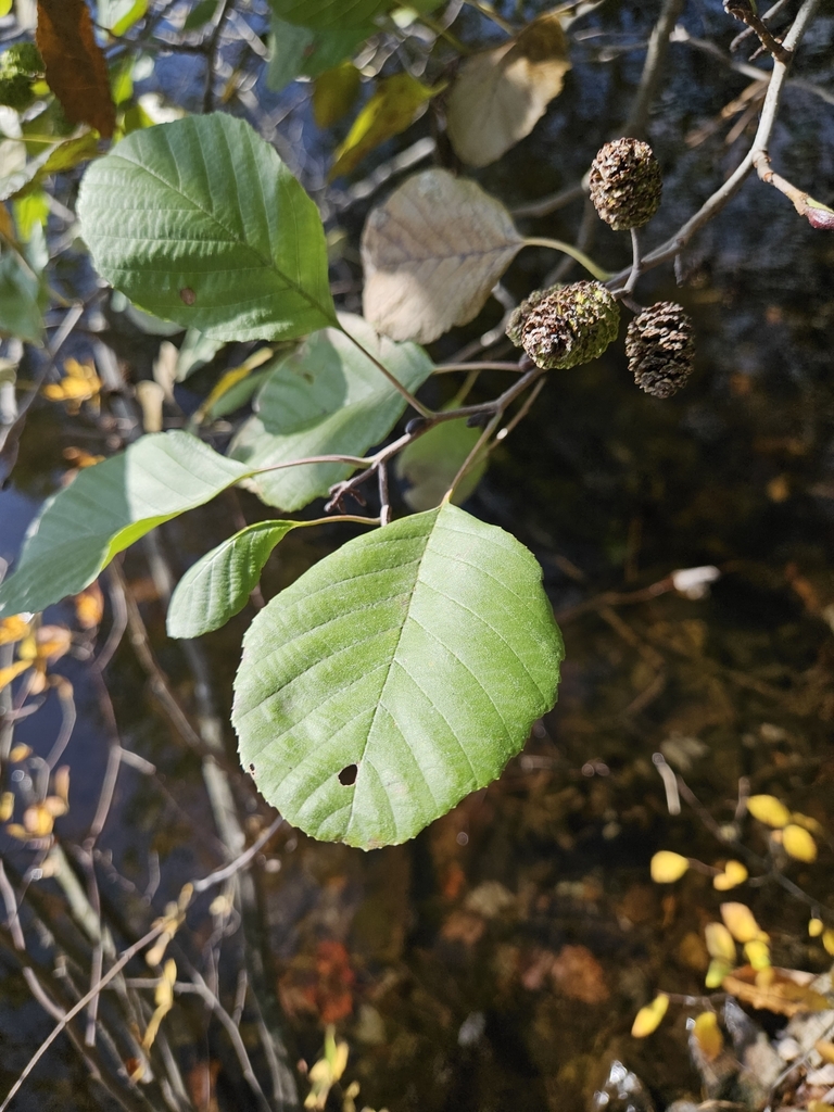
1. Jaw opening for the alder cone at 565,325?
The alder cone at 565,325 is approximately 0.6 inches in width.
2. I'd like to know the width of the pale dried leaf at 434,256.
The breadth of the pale dried leaf at 434,256 is about 1.6 inches.
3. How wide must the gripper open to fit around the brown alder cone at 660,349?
The brown alder cone at 660,349 has a width of 0.5 inches.
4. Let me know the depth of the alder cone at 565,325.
Relative to the camera, the alder cone at 565,325 sits at a depth of 6.0 inches.
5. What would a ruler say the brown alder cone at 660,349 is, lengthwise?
The estimate for the length of the brown alder cone at 660,349 is 0.7 inches.
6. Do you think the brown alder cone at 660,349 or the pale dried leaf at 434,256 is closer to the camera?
Weighing the brown alder cone at 660,349 against the pale dried leaf at 434,256 for camera distance, the nearer is the brown alder cone.
